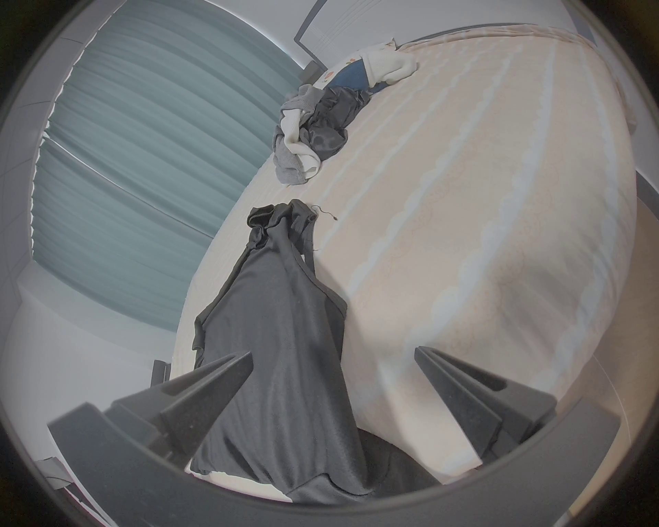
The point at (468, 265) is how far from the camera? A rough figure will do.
10 centimeters
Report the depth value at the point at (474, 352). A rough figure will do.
8 centimeters
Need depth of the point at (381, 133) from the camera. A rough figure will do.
24 centimeters
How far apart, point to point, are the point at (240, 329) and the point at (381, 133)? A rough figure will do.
39 centimeters
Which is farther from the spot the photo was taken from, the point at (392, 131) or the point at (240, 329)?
the point at (240, 329)
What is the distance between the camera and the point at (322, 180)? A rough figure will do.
30 centimeters
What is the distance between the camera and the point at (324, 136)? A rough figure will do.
30 centimeters
